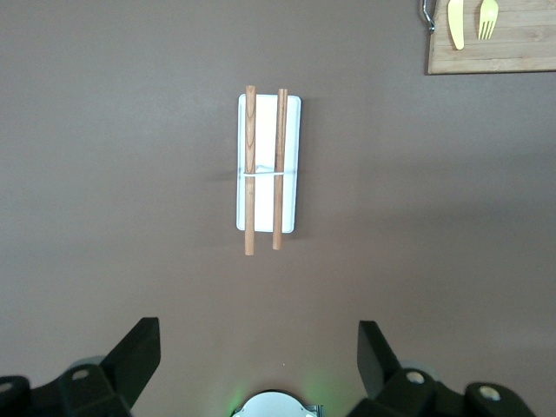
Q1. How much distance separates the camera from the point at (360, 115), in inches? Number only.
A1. 22.5

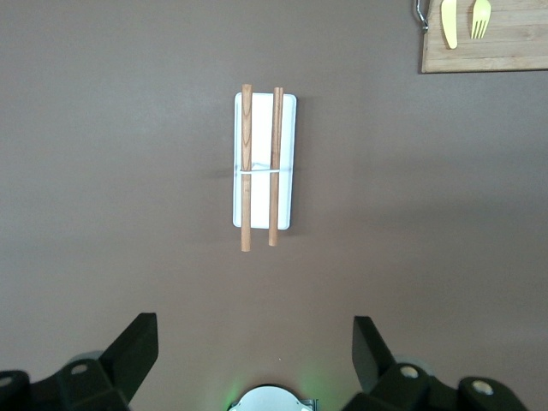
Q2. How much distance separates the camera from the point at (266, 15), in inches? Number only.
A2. 21.3

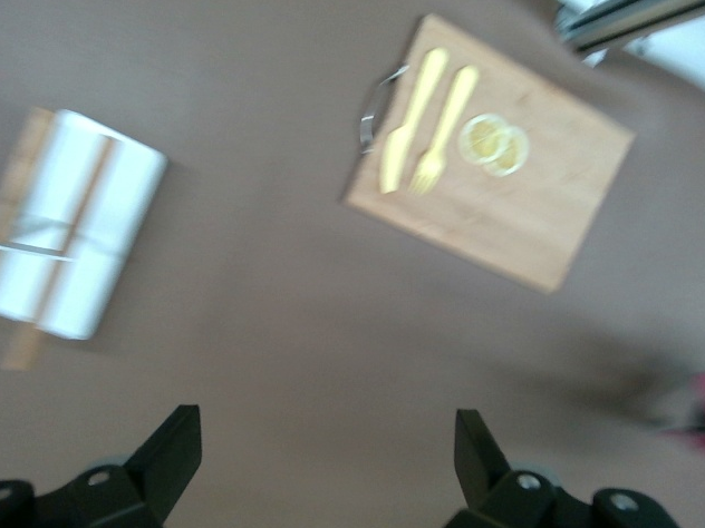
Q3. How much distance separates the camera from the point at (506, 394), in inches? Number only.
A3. 25.4

